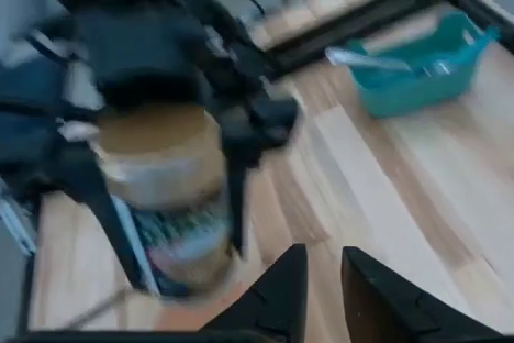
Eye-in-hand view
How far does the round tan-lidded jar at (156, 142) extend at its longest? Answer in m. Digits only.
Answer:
0.115
